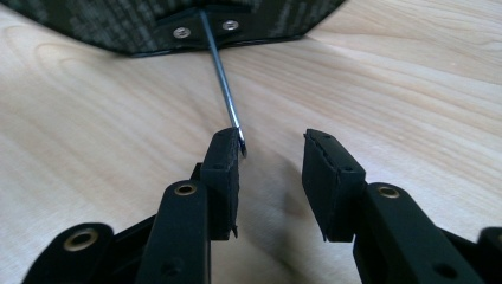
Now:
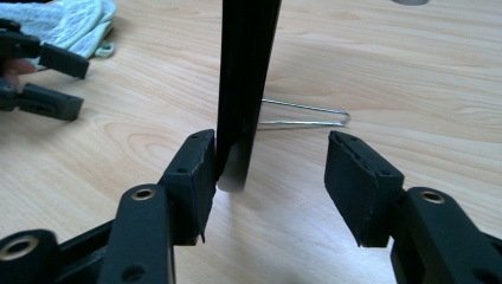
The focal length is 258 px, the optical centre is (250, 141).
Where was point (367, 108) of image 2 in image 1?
[367, 33]
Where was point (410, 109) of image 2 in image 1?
[422, 39]
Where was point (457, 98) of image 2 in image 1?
[484, 30]
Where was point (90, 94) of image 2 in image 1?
out of view
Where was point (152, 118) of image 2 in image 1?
hidden
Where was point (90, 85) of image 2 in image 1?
out of view
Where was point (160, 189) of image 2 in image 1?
on the gripper
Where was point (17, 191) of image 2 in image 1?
out of view
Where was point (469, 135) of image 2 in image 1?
[492, 77]
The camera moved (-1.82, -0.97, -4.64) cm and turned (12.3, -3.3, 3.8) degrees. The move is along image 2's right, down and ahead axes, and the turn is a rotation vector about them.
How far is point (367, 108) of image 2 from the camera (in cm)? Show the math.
In image 1: (367, 33)
Lens distortion: small
Corrected for the turn = (367, 33) rotated by (-12.3, 3.3, -3.8) degrees = (371, 84)
Shift in y = 84 - 108 = -24 px
Pixels from centre = 84 - 141 = -57 px
Depth = (focal length × move down - pixels from centre × move ahead) / shift = (258 × (-0.97) - (-57) × (-4.64)) / (-24) = (-250.26 - 264.48) / (-24) = -514.74 / (-24) = 21.4 cm
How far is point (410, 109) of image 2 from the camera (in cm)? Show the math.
In image 1: (422, 39)
Lens distortion: small
Corrected for the turn = (422, 39) rotated by (-12.3, 3.3, -3.8) degrees = (427, 85)
Shift in y = 85 - 109 = -24 px
Pixels from centre = 85 - 141 = -56 px
Depth = (focal length × move down - pixels from centre × move ahead) / shift = (258 × (-0.97) - (-56) × (-4.64)) / (-24) = (-250.26 - 259.84) / (-24) = -510.1 / (-24) = 21.3 cm
